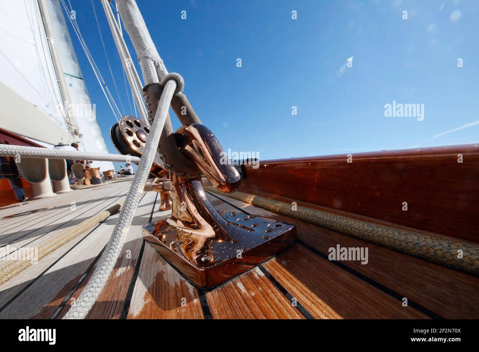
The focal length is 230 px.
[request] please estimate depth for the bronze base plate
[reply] 279mm
